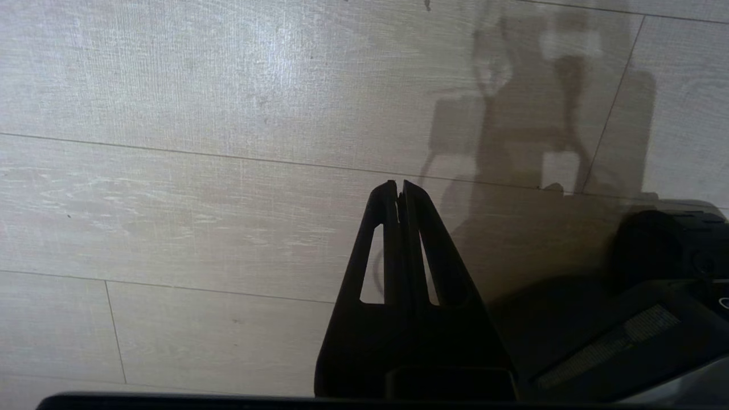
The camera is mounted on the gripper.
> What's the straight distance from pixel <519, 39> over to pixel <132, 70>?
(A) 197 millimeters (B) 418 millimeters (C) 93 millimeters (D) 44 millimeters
(B)
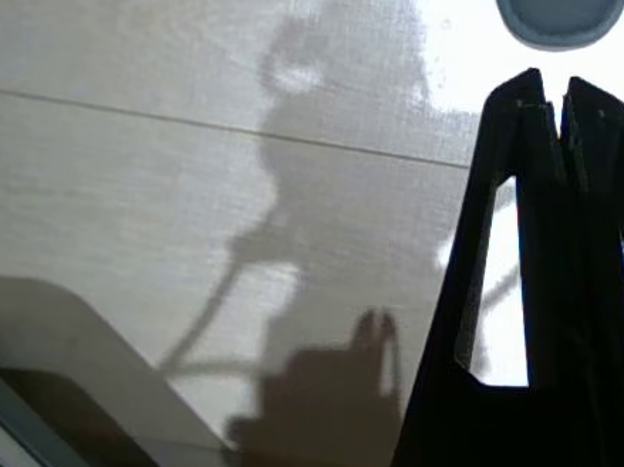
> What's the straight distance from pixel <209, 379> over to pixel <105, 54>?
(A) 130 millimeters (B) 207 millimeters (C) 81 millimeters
(B)
